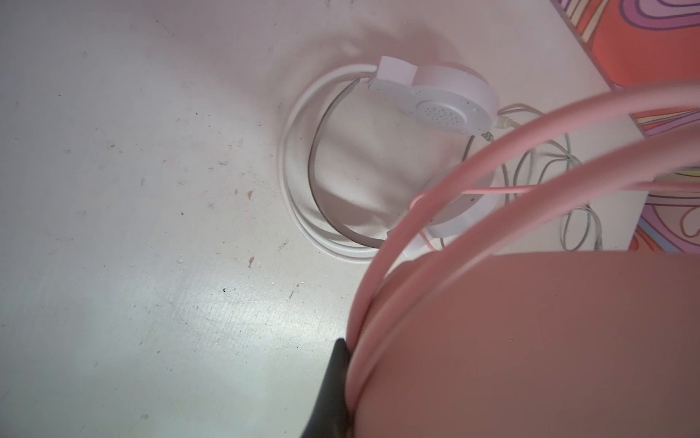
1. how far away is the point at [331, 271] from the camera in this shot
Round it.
It's roughly 29 cm from the lens.
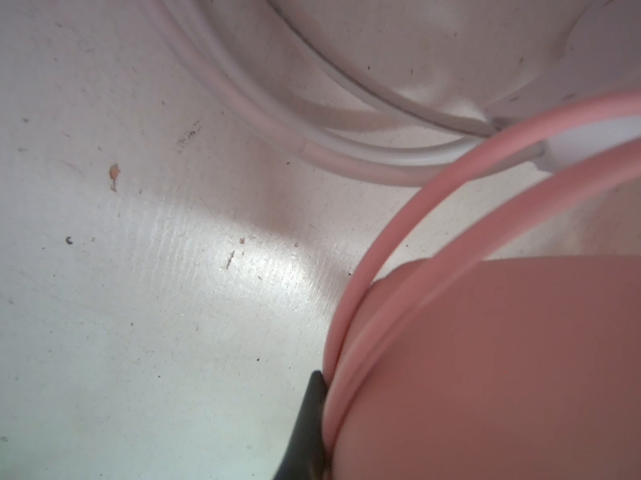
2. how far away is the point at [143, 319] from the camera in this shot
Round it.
It's roughly 14 cm from the lens.
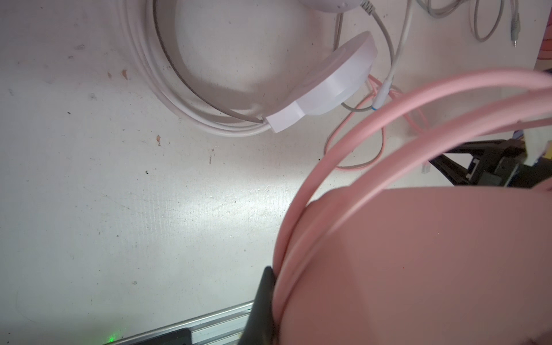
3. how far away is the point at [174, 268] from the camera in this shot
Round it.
It's roughly 25 cm from the lens.
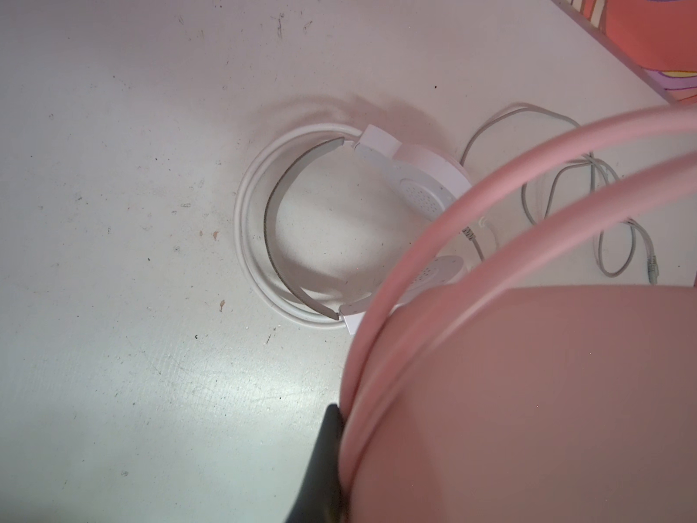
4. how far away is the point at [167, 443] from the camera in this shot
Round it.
It's roughly 28 cm from the lens.
